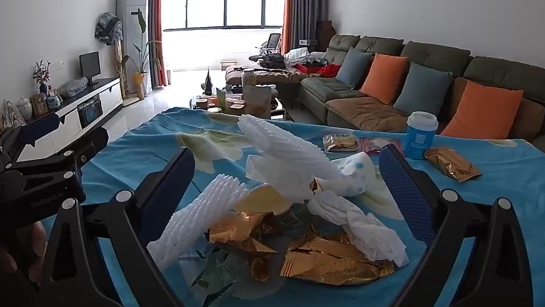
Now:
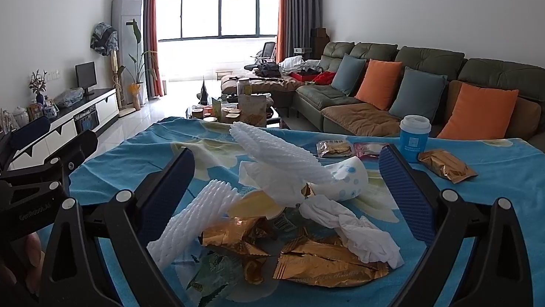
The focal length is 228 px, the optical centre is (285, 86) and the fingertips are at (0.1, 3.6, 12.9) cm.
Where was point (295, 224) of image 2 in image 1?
[302, 220]
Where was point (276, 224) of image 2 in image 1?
[283, 220]
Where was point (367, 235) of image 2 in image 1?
[375, 233]
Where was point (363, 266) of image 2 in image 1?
[369, 264]
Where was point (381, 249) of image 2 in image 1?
[388, 247]
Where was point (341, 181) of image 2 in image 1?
[348, 176]
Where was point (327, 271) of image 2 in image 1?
[333, 269]
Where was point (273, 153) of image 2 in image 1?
[283, 148]
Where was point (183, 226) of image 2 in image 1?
[190, 222]
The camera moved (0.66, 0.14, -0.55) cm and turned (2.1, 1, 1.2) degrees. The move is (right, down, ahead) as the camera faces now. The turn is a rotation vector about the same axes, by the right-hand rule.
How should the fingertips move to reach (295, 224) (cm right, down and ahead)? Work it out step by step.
Match in image 1: (302, 220)
Lens distortion: too large to triangulate
Depth ≈ 21.2 cm
Right of the camera ≈ 1.0 cm
Down from the camera ≈ 14.9 cm
From the fingertips = (right, down, depth) - fingertips = (1.0, 14.9, 21.2) - (0.1, 3.6, 12.9) = (0.9, 11.3, 8.3) cm
Is that point where the fingertips would close? no
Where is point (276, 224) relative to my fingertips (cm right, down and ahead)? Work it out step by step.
Match in image 1: (283, 220)
Lens distortion: too large to triangulate
Depth ≈ 20.7 cm
Right of the camera ≈ -1.0 cm
Down from the camera ≈ 14.5 cm
From the fingertips = (right, down, depth) - fingertips = (-1.0, 14.5, 20.7) - (0.1, 3.6, 12.9) = (-1.1, 10.9, 7.8) cm
Is that point where the fingertips would close? no
